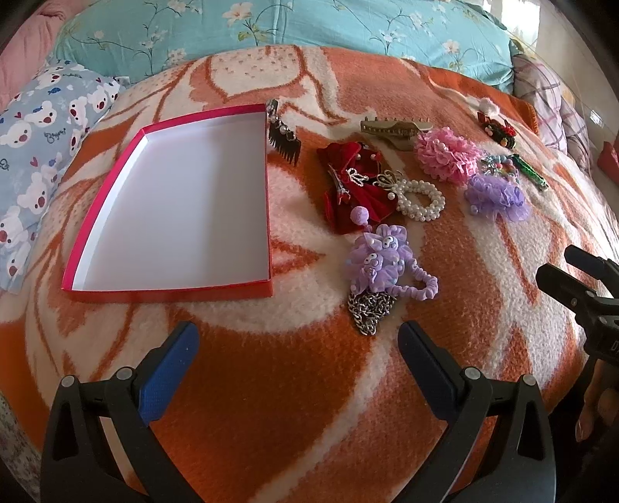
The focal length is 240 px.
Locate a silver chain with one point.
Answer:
[370,312]

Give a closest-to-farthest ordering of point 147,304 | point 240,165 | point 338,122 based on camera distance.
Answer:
point 147,304, point 240,165, point 338,122

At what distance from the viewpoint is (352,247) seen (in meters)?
0.206

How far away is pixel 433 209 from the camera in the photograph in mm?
204

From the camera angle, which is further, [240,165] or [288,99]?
[288,99]

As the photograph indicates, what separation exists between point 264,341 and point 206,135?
0.959 ft

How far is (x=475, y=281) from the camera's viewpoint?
6.24 inches

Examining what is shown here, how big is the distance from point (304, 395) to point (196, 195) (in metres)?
0.215

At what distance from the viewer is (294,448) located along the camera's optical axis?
115mm

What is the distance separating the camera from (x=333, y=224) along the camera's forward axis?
0.216 meters

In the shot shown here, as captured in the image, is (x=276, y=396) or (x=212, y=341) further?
(x=212, y=341)

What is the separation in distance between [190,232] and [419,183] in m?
0.243

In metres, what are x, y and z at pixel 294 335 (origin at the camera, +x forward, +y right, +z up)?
(0.162, -0.003, -0.058)

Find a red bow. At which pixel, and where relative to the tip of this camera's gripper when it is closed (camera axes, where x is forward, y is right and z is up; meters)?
[356, 186], offset (0.096, 0.058, 0.101)

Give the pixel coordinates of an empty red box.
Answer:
(263, 217)

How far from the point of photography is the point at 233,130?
29.8 cm

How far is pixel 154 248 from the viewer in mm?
198

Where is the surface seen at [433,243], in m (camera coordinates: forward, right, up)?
(0.195, 0.125, 0.009)

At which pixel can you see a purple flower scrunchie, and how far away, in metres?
(381,257), 0.173 metres

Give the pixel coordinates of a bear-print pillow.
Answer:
(35,155)

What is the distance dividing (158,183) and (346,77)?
0.418 metres

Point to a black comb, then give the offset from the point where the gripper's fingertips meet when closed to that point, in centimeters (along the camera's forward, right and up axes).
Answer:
(284, 145), offset (12.2, -1.4, 15.8)

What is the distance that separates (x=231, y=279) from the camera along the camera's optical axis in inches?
7.20
